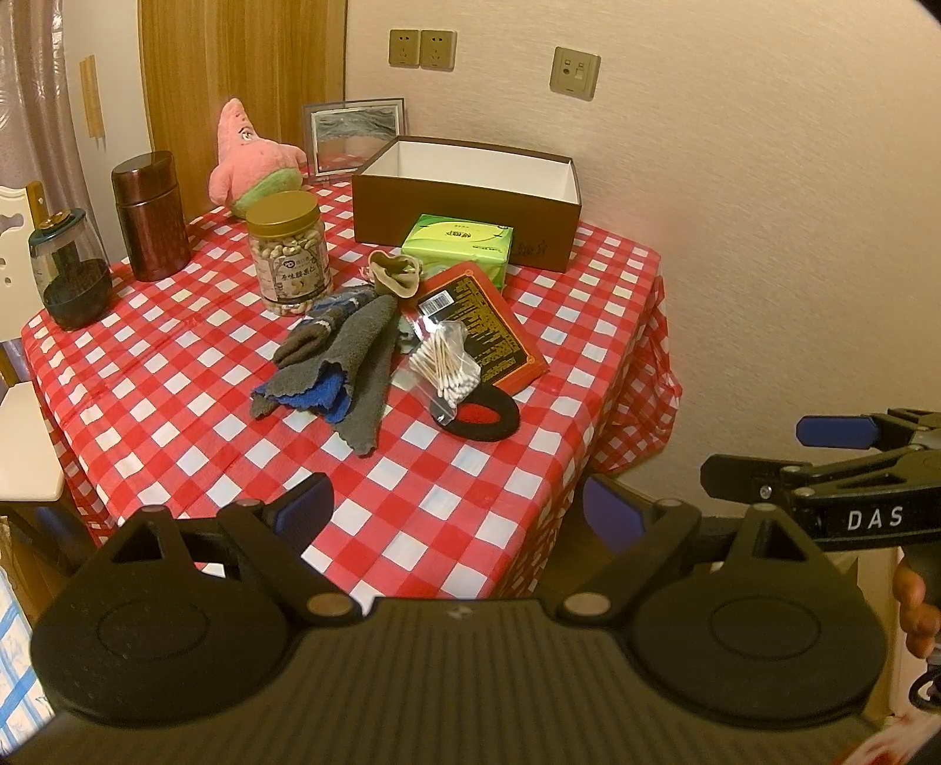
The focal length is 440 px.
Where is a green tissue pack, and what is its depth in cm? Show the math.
Location: (459, 245)
Endpoints: (402, 243), (508, 259)
Size in pixels = √((508 − 402)² + (259 − 243)²) = 107 px
Real size ≈ 13.3 cm
Depth = focal length × real size / size in pixels = 440 × 13.3 / 107 = 54.7 cm
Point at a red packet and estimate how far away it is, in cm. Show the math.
Location: (479, 327)
Endpoints: (428, 279), (542, 375)
Size in pixels = √((542 − 428)² + (375 − 279)²) = 149 px
Real size ≈ 16.8 cm
Depth = focal length × real size / size in pixels = 440 × 16.8 / 149 = 49.6 cm
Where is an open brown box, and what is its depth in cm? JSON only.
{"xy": [465, 198], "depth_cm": 59.3}
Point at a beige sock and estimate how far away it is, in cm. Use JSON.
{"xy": [394, 275], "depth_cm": 47.5}
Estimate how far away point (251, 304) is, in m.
0.550
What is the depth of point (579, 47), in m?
0.595
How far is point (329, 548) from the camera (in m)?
0.327
